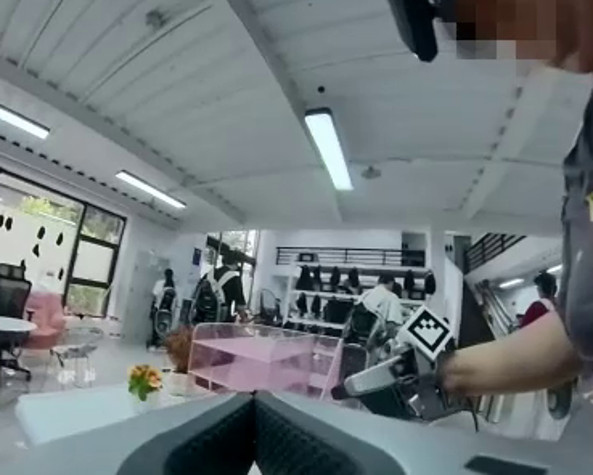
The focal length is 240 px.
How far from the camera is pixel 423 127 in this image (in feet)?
7.215

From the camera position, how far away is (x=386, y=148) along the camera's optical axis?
8.470 ft

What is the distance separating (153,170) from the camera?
3.198 metres

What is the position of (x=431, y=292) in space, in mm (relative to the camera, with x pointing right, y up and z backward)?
(1744, -654, -2927)

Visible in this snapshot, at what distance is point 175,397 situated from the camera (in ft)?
2.025

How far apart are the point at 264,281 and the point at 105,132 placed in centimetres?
401.4

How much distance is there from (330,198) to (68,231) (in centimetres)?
455.5

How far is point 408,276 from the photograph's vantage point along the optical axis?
10.062ft

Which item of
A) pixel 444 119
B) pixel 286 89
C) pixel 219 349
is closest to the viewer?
pixel 219 349

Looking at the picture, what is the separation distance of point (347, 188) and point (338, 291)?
4.624 ft

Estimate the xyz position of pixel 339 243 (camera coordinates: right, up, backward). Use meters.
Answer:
(1.285, -0.152, -7.258)

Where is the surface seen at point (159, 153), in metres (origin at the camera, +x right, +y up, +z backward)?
(-1.721, 1.159, -2.824)

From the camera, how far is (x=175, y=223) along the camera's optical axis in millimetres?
5114

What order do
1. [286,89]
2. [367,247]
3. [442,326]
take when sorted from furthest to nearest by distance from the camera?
[367,247], [286,89], [442,326]

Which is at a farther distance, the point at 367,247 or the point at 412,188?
the point at 367,247

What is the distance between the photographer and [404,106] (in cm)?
201.1

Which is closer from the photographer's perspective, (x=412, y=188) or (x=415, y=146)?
(x=415, y=146)

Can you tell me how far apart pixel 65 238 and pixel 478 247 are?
441.34 inches

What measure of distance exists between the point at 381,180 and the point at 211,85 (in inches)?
90.36

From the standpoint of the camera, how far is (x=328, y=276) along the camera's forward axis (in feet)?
11.597

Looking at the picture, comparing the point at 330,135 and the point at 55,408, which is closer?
the point at 55,408

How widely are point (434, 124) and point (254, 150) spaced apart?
74.46 inches

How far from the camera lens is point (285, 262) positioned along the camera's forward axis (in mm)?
5440
